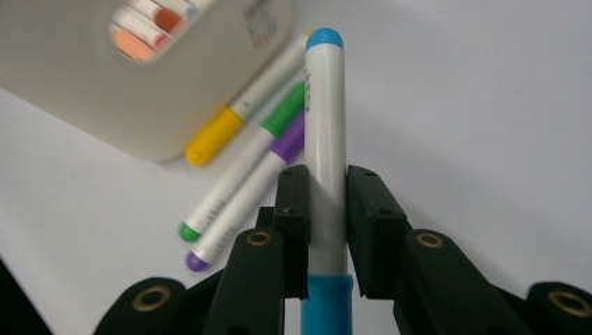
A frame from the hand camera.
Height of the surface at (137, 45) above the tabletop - 2.1 cm.
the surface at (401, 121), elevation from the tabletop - 0.0 cm.
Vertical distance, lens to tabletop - 19.7 cm.
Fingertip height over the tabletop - 8.8 cm.
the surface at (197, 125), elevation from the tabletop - 2.3 cm.
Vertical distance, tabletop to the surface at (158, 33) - 2.1 cm.
